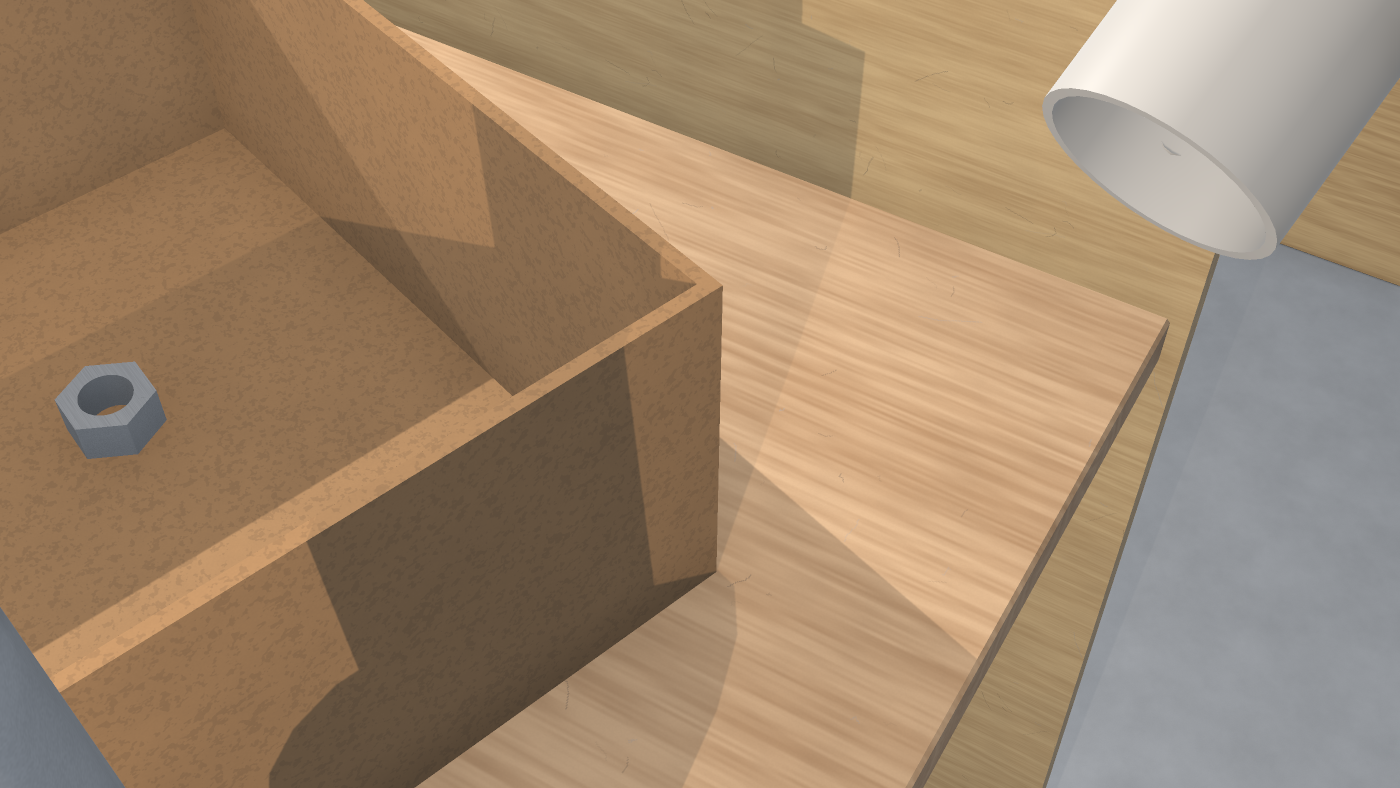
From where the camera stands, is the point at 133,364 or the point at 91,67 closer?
the point at 133,364

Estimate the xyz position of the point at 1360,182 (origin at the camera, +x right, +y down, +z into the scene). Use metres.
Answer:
(0.734, -0.235, 1.845)

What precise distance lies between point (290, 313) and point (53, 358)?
0.111 metres

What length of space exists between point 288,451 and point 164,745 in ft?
0.806

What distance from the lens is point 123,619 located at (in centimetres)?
68.5

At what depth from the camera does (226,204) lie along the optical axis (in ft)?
2.813

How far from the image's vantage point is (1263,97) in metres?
0.383

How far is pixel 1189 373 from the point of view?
181.8 cm

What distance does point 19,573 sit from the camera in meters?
0.701

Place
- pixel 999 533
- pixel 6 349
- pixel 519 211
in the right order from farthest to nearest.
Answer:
pixel 6 349 → pixel 999 533 → pixel 519 211

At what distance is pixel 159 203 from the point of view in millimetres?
858

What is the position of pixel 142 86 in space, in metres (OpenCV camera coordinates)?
(-0.285, -0.157, 0.848)

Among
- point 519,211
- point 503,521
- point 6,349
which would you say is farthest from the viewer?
point 6,349

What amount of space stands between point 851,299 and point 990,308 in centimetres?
6.8

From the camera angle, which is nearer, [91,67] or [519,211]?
[519,211]

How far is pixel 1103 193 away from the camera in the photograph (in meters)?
0.780

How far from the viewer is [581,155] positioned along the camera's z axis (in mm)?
890

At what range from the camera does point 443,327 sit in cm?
79.4

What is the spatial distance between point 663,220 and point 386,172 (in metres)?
0.162

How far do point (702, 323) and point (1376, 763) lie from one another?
1.154 m

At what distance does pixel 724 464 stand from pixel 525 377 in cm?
9.8

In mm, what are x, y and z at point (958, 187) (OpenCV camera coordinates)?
(128, -103, 825)
